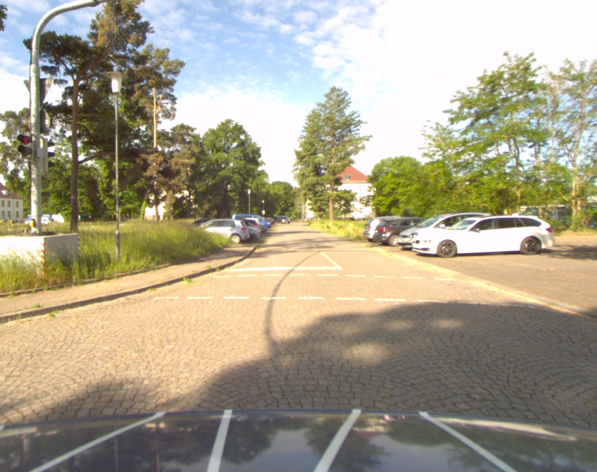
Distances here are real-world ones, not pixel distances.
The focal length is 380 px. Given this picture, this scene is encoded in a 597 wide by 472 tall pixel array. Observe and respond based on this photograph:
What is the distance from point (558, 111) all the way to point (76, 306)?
2622 cm

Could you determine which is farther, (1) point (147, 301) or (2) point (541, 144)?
(2) point (541, 144)

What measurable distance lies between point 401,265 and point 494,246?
356 centimetres

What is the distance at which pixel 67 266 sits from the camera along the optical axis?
811 centimetres

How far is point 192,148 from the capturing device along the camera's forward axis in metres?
67.5

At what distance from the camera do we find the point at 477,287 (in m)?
10.1

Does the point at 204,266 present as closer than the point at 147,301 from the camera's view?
No

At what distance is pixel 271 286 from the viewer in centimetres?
912

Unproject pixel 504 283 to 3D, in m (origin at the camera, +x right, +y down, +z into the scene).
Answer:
(4.70, 1.10, 10.20)

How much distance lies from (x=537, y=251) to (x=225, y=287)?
11609mm

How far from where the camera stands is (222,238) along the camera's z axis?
722 inches

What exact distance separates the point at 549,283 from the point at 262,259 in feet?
28.6

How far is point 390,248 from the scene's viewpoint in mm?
20293

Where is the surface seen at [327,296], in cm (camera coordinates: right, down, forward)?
(46, 122, 802)

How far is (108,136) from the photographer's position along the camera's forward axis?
21973 mm

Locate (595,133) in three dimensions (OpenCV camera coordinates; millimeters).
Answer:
(17749, -6371, 27235)

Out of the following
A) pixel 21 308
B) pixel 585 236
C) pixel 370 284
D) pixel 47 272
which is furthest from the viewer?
pixel 585 236

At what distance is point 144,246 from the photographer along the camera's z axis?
1142cm

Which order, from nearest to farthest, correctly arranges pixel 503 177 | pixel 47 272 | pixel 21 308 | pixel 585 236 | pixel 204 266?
1. pixel 21 308
2. pixel 47 272
3. pixel 204 266
4. pixel 503 177
5. pixel 585 236

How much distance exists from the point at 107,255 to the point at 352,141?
251ft

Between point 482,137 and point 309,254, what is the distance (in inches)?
607

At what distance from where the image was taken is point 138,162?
19858 mm

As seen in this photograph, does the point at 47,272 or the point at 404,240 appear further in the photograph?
the point at 404,240
